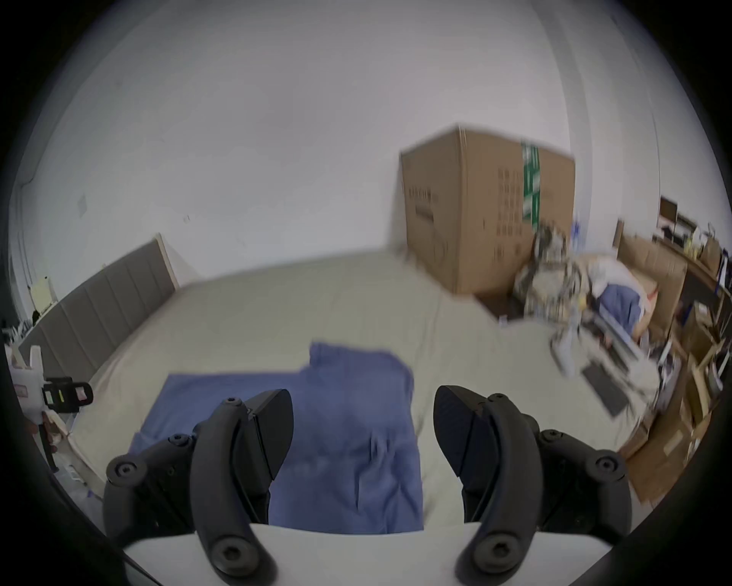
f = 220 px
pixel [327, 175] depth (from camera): 97 cm
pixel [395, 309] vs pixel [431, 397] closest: pixel [431, 397]
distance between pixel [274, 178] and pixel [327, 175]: 28 cm
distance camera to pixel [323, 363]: 46 cm
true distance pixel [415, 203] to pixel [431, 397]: 82 cm
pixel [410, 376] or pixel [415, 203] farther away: pixel [415, 203]
